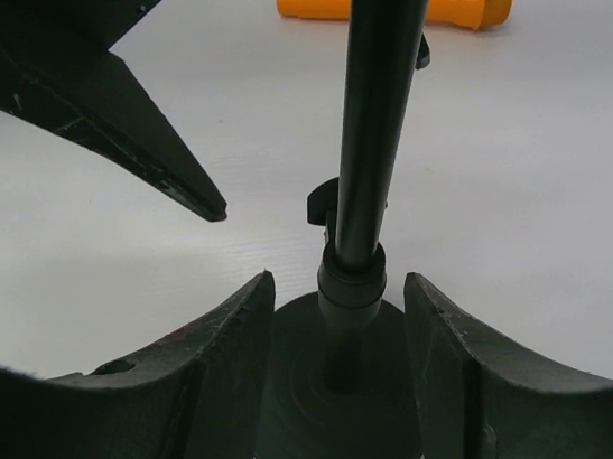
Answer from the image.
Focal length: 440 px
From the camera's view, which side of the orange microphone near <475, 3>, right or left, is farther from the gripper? right
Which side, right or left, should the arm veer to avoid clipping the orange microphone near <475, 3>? left
